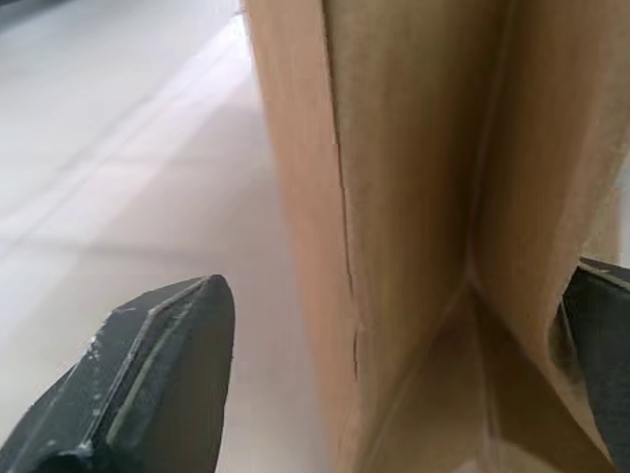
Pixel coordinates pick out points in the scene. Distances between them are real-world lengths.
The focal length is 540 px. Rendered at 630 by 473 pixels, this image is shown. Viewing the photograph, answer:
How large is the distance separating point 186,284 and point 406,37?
49mm

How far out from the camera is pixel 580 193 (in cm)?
7.2

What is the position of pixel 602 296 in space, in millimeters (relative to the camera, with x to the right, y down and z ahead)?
(43, 9, 78)

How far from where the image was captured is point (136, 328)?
71 mm

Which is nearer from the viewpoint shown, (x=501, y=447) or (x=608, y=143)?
(x=608, y=143)

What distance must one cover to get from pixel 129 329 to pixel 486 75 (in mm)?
65

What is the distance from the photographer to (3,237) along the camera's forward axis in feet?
0.847

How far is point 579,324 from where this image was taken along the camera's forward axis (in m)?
0.083

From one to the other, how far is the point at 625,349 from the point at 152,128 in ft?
0.995

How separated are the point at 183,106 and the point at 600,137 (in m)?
0.314

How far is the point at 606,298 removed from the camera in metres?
0.077

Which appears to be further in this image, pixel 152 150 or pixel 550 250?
pixel 152 150

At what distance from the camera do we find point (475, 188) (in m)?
0.096

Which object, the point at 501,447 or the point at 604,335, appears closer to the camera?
the point at 604,335

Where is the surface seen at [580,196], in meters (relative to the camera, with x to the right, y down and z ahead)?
(0.037, -0.006, 0.072)

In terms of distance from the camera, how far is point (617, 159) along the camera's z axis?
6.8 cm

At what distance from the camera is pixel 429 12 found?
0.070 m
